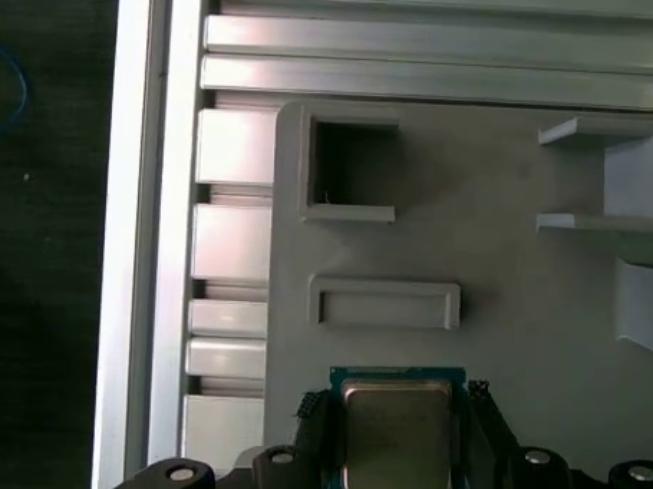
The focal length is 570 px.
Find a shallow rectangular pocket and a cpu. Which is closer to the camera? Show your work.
Shallow rectangular pocket: pixel (386, 303), depth: about 21.9 cm
Cpu: pixel (396, 442), depth: about 14.8 cm
Compare the depths: 14.8 < 21.9
Closer: cpu
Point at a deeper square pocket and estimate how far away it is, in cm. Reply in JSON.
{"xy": [352, 172], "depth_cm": 22.9}
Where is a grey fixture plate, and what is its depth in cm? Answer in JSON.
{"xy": [537, 313], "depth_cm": 22.9}
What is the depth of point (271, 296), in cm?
22.8
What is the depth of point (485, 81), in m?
0.239
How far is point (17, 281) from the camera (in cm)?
106.7
